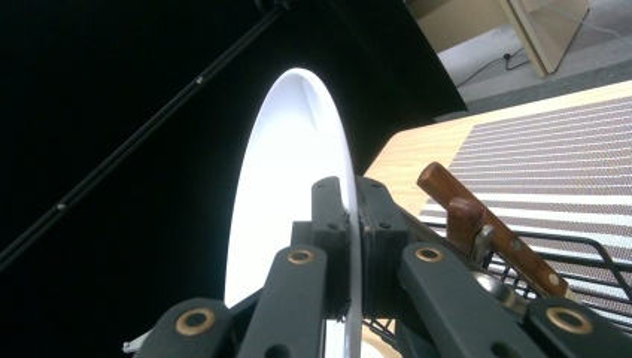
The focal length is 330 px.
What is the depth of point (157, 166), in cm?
117.6
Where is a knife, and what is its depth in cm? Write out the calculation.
Pixel: (437, 182)
Opposite edges: (491, 245), (508, 228)
Apparent span = √((508 − 491)² + (245 − 228)²) = 24 px
True span ≈ 1.3 cm
Depth = focal length × true span / apparent span = 330 × 1.3 / 24 = 17.9 cm
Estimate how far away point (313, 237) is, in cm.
7.7
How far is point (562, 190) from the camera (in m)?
0.346
